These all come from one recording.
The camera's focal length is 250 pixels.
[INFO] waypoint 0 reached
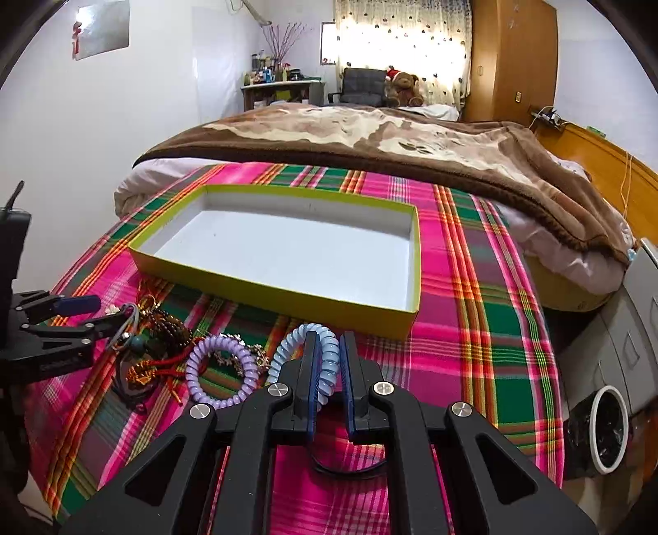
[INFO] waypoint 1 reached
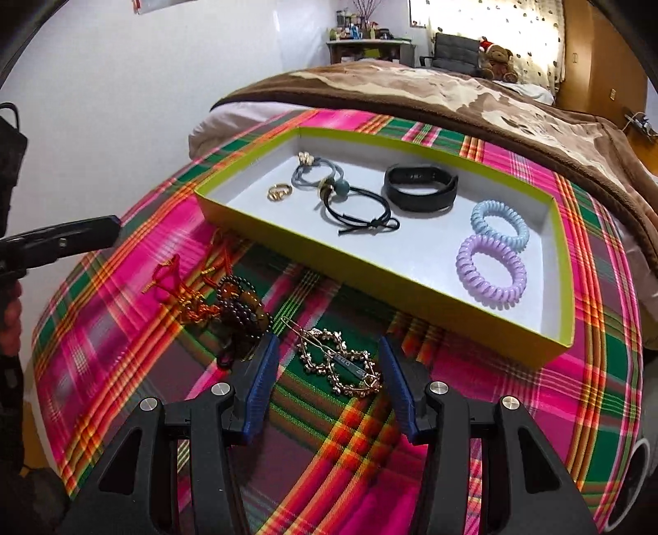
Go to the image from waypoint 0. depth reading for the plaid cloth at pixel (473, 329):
7.0 inches.
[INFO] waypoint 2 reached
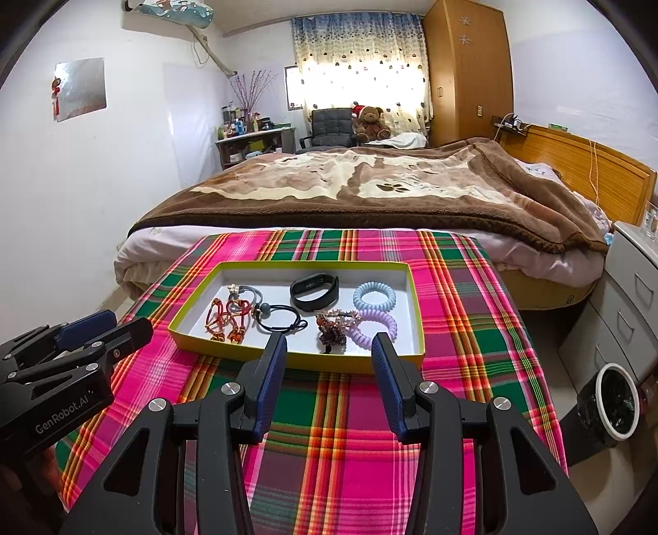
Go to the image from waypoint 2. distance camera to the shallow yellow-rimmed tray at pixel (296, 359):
8.9 inches.
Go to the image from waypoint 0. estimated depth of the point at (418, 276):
7.0 inches.
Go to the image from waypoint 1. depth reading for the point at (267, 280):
6.4 inches.
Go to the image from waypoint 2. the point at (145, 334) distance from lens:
5.1 inches.
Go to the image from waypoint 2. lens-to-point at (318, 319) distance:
10.3 inches.
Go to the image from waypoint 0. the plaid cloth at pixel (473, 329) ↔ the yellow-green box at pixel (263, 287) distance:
6.5 inches.
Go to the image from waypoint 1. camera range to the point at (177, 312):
5.9 inches.
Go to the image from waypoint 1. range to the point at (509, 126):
19.9 inches.
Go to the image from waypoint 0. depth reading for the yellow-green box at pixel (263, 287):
6.7 inches.
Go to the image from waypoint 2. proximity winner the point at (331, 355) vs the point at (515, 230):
The point at (331, 355).
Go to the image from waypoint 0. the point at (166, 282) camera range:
8.4 inches.
